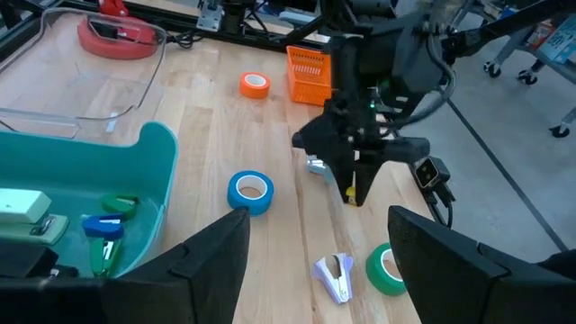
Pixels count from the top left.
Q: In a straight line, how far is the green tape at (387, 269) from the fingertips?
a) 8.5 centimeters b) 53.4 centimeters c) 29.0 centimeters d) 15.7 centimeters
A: c) 29.0 centimeters
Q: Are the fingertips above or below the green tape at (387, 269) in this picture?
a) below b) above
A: b) above
